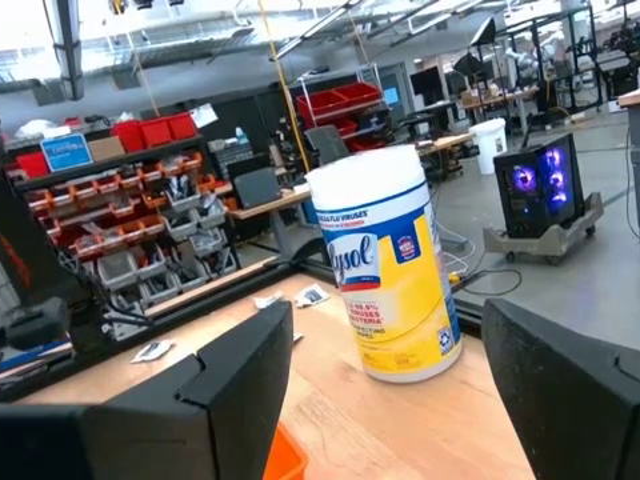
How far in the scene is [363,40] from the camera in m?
5.054

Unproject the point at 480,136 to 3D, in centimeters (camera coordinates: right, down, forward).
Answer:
(150.8, -96.7, 395.8)

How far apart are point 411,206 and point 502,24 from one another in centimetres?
541.7

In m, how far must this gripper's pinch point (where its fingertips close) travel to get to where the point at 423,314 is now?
0.288

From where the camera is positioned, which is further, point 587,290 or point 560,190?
point 560,190

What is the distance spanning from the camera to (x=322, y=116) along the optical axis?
3.785 metres

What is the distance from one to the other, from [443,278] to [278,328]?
0.330m

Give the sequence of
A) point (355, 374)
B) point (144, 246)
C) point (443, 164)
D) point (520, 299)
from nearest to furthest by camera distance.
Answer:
point (355, 374) → point (520, 299) → point (144, 246) → point (443, 164)

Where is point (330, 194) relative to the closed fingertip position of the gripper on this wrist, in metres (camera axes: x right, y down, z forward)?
(-0.008, -0.057, 0.248)

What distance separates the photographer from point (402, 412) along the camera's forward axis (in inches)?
14.69

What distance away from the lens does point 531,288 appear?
213.0 centimetres

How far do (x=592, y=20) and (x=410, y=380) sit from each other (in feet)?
16.642

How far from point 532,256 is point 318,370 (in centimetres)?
235.4

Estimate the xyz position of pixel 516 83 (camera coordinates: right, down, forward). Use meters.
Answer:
(2.170, -1.725, 4.619)

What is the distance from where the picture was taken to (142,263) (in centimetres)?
282.3

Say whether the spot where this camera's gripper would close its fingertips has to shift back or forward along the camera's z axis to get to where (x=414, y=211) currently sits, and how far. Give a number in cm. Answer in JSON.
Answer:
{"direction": "forward", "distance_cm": 24.8}

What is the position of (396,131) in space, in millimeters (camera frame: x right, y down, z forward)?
(769, -1081, 4266)

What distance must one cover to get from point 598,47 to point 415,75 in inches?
71.61

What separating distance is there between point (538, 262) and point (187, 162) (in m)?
2.085

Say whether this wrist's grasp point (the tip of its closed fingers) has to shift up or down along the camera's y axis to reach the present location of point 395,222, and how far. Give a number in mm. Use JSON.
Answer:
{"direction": "up", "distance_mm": 34}

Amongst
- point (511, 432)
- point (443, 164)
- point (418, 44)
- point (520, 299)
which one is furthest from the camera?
point (418, 44)

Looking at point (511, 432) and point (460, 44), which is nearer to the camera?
point (511, 432)

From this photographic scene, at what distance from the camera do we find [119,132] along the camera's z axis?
2.468 m

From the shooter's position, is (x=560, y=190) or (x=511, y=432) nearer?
(x=511, y=432)

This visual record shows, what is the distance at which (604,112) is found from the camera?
14.511ft

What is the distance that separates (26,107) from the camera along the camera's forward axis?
15.550 ft

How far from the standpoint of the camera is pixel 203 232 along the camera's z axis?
2595 millimetres
